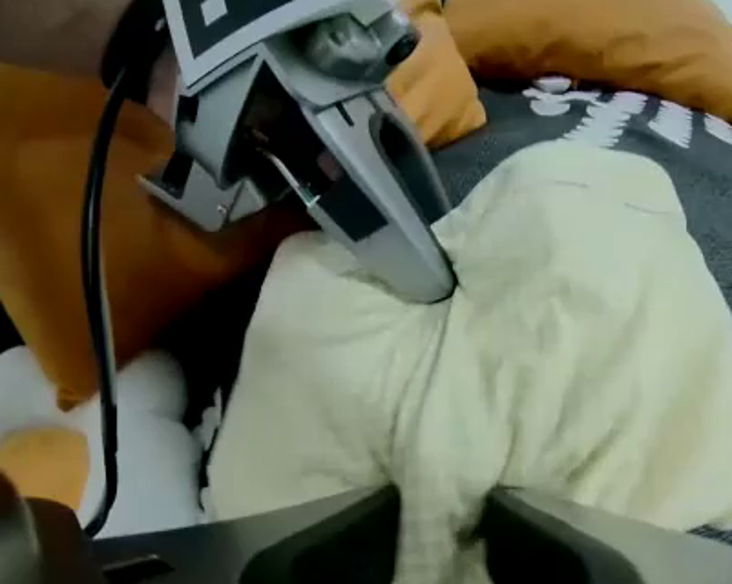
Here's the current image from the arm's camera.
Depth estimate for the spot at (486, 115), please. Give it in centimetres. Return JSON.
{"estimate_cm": 29.5}
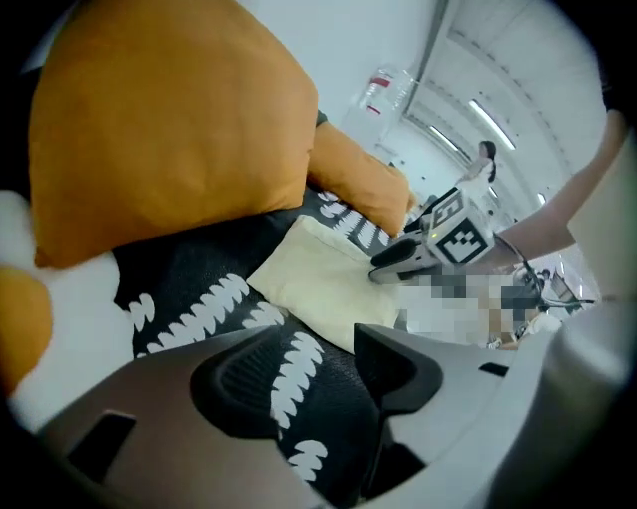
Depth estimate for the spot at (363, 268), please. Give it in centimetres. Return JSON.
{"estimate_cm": 28.5}
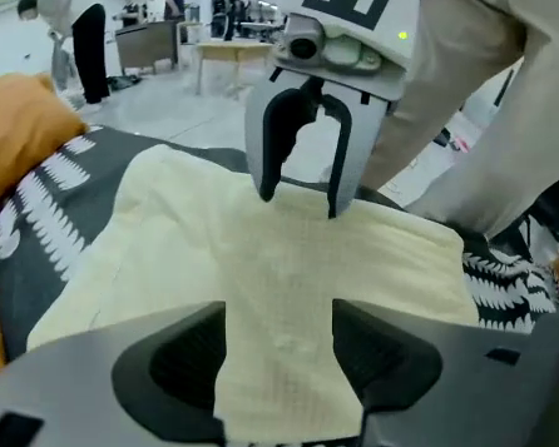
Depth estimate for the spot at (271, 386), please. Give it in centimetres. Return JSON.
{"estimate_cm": 12.0}
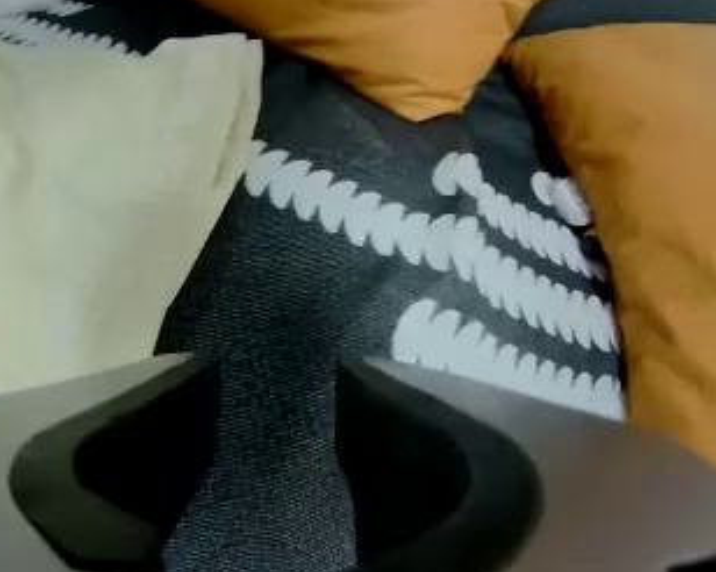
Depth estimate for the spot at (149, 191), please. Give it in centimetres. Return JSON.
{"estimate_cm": 17.2}
